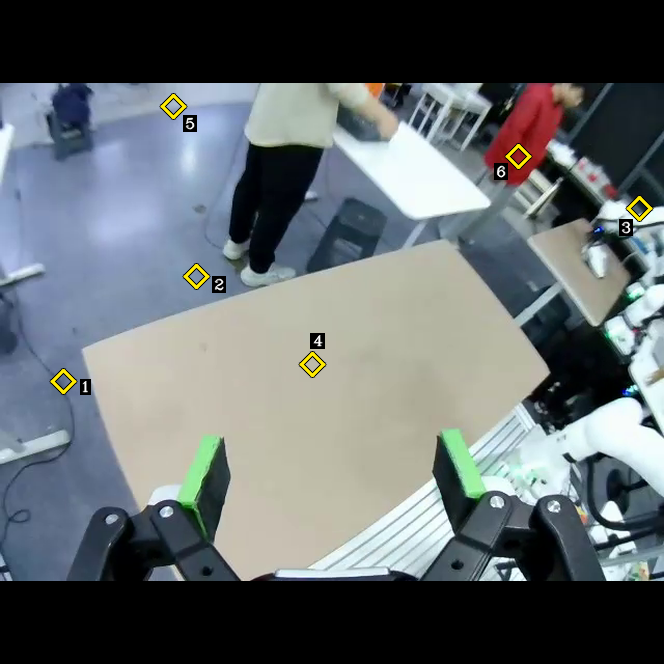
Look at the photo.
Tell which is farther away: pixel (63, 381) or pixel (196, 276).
pixel (196, 276)
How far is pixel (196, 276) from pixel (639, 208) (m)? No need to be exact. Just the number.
4.8
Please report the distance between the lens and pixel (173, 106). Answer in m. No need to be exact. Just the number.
2.8
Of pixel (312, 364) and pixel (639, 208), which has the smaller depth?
pixel (312, 364)
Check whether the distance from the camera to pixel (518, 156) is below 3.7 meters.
yep
